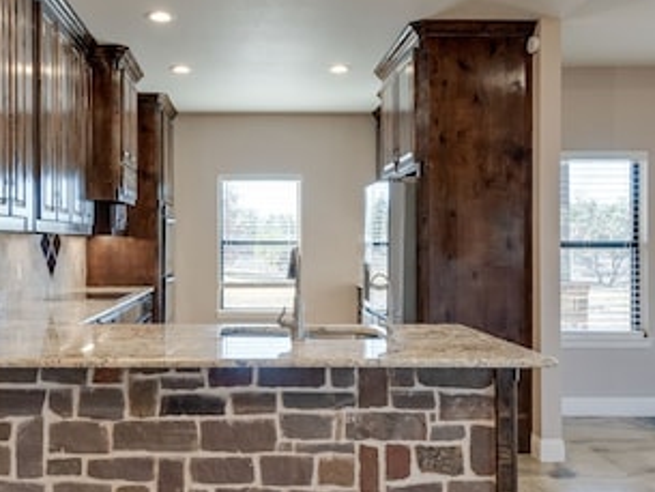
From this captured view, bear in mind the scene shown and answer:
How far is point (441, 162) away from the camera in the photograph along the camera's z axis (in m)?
4.16

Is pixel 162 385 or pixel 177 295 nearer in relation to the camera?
pixel 162 385

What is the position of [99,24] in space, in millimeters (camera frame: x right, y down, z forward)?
(-1373, -1329, 4022)

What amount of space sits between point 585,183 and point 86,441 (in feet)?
14.0

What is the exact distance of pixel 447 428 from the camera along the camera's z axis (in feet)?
8.33

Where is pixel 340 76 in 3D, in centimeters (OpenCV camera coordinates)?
(8, -131, 538)

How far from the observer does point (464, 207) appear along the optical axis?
419cm

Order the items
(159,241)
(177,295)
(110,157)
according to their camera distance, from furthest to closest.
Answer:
1. (177,295)
2. (159,241)
3. (110,157)

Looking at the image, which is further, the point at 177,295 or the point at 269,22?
the point at 177,295

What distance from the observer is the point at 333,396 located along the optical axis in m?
2.49

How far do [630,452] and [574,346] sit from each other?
3.50 ft

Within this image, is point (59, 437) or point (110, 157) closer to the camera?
point (59, 437)

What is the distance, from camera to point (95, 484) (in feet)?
7.84

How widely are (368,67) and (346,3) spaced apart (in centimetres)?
145

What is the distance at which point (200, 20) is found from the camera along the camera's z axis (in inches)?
155

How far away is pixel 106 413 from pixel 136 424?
11 centimetres

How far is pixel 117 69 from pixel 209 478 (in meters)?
3.13

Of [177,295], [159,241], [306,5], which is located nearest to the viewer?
[306,5]

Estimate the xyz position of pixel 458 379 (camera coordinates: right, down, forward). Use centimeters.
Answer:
(46, 48, 255)

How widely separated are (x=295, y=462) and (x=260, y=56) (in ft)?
10.2

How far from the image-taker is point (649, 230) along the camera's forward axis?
5.44m

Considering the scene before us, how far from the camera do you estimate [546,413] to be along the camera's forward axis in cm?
419

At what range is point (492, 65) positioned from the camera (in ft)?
13.8
